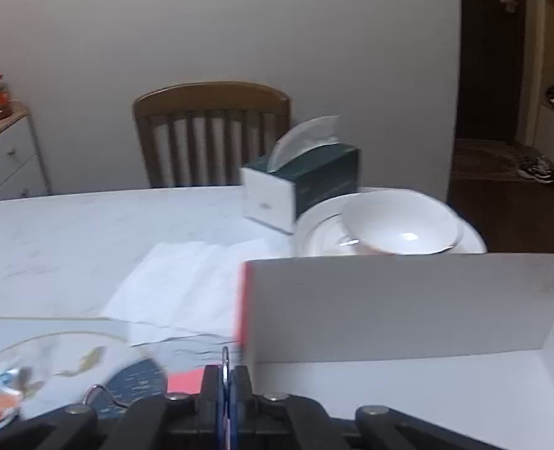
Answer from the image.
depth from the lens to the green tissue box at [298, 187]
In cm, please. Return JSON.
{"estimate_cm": 54.2}
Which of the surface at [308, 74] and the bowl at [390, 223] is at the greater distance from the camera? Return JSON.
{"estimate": "surface at [308, 74]"}
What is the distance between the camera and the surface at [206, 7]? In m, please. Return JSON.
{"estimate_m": 1.134}
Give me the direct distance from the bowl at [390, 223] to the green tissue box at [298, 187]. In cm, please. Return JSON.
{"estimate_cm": 13.4}
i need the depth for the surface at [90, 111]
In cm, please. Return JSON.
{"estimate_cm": 127.5}
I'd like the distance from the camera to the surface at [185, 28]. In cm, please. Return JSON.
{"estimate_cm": 116.5}
